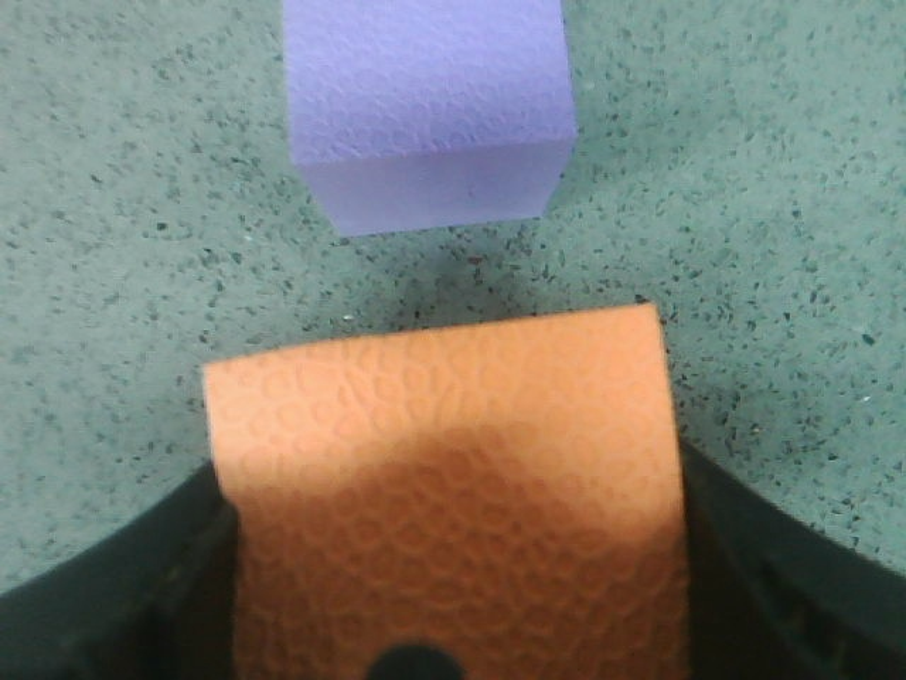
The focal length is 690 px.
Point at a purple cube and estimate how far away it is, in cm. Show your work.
Position in the image: (432, 112)
Opposite edges: (291, 118), (574, 110)
Size in the image = √((574 - 291)² + (118 - 110)²) = 283 px
Physical size ≈ 5.9 cm
Depth = focal length × physical size / size in the image = 690 × 5.9 / 283 = 14.4 cm
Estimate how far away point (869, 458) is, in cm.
19.1
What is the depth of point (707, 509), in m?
0.086
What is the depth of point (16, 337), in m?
0.200
